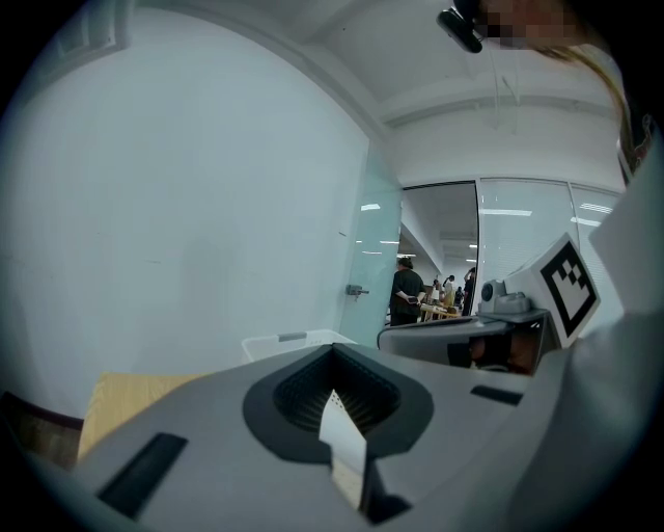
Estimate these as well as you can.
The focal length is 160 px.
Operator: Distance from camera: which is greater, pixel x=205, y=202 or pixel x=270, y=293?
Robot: In this photo, of pixel x=205, y=202 and pixel x=270, y=293, the more distant one is pixel x=270, y=293.
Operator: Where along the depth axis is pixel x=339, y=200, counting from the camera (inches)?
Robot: The z-distance from the camera to pixel x=339, y=200 is 43.1 inches.
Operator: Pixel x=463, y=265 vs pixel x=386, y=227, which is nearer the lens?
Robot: Looking at pixel x=463, y=265 and pixel x=386, y=227, the camera sits closer to pixel x=386, y=227.
